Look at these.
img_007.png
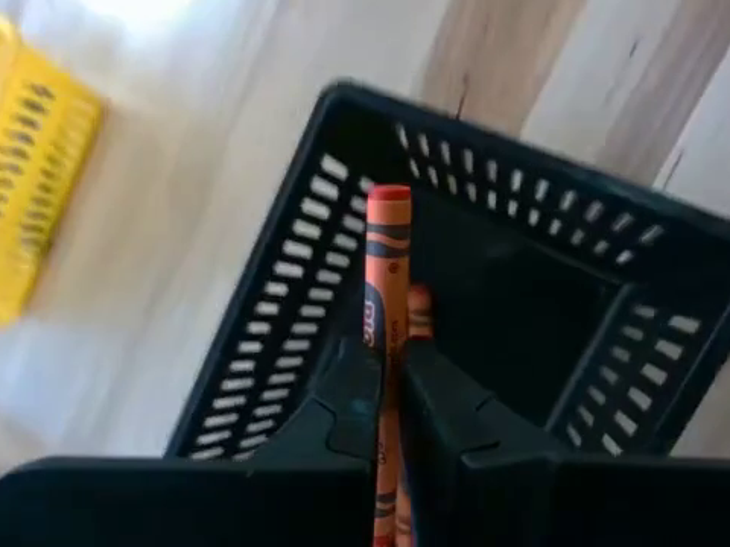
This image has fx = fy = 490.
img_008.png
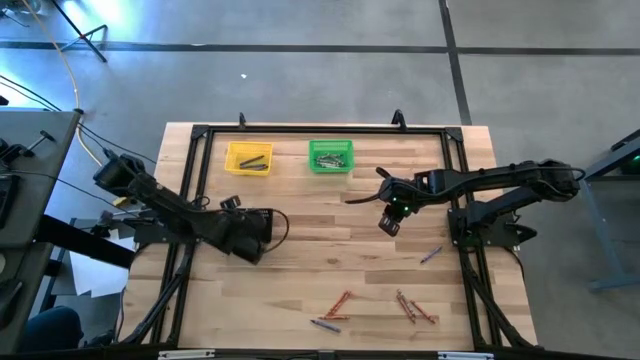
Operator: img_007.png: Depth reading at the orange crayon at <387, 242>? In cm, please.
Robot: 9.6
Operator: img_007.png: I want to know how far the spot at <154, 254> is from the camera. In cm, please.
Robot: 22.1
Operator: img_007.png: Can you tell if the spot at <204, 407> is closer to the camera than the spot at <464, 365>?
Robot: Yes.
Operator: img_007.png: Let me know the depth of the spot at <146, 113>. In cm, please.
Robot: 22.5
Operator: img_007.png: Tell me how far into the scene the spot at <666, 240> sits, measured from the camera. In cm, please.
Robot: 11.9
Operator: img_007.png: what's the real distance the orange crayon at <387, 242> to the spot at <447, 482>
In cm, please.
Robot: 4.7
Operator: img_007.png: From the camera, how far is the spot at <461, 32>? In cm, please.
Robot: 18.0
